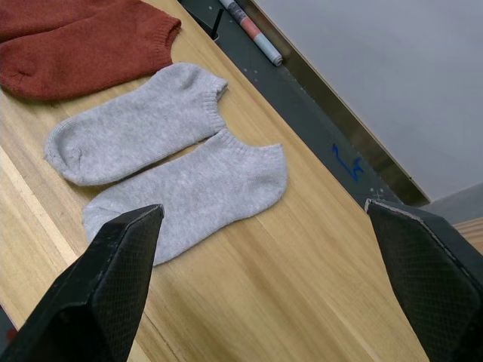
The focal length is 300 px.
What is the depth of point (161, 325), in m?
0.228
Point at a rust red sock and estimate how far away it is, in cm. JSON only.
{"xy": [115, 47], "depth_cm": 32.0}
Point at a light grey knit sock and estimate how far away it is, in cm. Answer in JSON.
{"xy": [113, 139], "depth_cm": 27.3}
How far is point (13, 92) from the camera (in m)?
0.263
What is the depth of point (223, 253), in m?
0.264
